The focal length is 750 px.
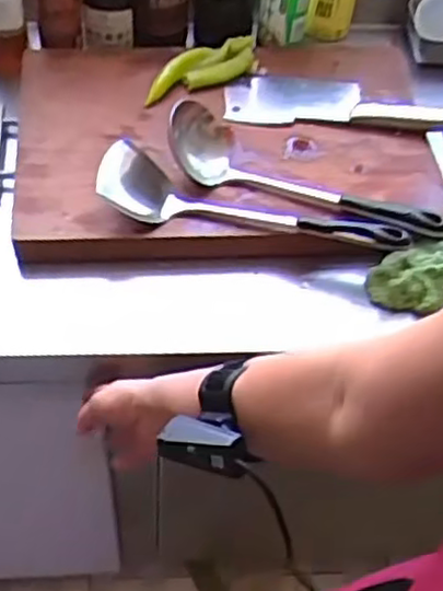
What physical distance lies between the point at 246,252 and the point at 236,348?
0.11 m

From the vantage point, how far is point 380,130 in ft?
3.05

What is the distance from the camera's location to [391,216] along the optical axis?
0.82 metres

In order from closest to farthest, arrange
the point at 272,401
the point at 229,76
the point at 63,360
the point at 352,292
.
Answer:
the point at 272,401, the point at 63,360, the point at 352,292, the point at 229,76

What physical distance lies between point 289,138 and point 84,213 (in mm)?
264

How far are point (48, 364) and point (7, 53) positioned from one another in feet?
1.49

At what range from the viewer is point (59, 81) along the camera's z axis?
3.087ft

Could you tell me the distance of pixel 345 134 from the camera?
0.93 m

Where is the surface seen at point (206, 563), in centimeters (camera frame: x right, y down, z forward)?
(-2.6, 47.3, 127.9)

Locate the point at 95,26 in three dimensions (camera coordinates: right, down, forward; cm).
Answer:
(-15.7, -32.9, 97.7)

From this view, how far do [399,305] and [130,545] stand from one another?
647 millimetres

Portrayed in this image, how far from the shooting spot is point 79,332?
0.83 meters

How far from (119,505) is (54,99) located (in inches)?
22.90

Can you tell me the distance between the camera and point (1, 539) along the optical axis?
1.06 m

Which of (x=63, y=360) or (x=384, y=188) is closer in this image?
(x=63, y=360)

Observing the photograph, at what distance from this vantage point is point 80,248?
0.80 meters

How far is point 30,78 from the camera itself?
94.3 cm

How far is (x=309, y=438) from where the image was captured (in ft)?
1.67

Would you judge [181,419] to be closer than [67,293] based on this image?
Yes

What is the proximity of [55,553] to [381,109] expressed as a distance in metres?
0.79

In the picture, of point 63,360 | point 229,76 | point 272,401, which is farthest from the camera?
point 229,76

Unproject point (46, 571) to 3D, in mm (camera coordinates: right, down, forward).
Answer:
(-294, 462, 1199)

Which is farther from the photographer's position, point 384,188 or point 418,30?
point 418,30
